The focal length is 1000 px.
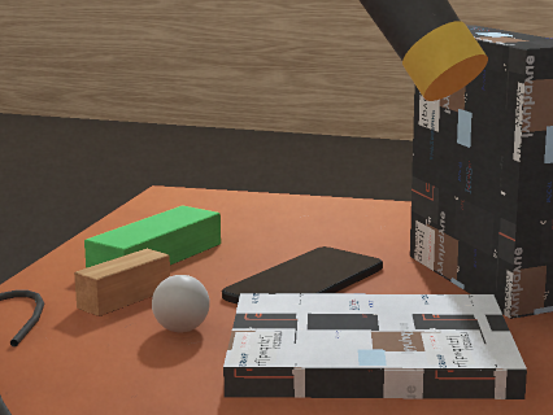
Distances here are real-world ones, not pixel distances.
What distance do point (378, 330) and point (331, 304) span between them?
58 mm

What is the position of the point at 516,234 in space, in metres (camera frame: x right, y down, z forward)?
(0.179, 0.020, 0.742)

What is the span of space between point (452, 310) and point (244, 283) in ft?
0.600

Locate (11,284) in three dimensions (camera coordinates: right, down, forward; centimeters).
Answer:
(-22.4, 6.5, 85.0)

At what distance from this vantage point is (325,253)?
0.893m

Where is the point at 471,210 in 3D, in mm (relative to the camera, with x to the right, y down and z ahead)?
(157, 3, 797)

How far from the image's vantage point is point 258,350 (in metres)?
0.661

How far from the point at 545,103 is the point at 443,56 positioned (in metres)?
0.357

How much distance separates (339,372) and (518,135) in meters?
0.228

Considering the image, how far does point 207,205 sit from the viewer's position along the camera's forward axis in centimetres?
107.9

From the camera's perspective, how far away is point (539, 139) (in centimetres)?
72.8

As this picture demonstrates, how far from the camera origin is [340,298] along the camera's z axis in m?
0.750

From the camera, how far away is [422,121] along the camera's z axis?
33.73 inches

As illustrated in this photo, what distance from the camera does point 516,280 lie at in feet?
2.471

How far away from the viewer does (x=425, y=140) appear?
2.809 feet

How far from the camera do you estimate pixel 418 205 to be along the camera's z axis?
88.0 cm
